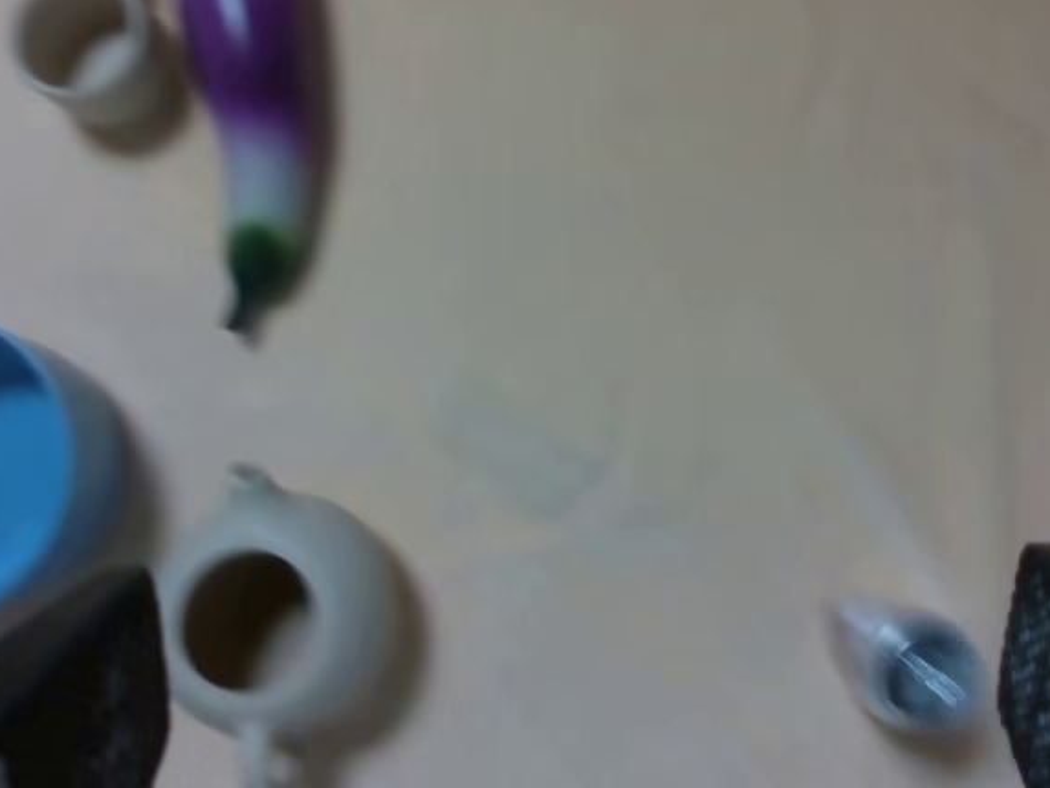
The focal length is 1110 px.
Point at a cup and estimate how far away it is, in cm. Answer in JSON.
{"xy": [88, 44], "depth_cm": 46.5}
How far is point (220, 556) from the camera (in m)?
0.382
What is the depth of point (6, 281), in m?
0.461
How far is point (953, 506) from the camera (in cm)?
43.0
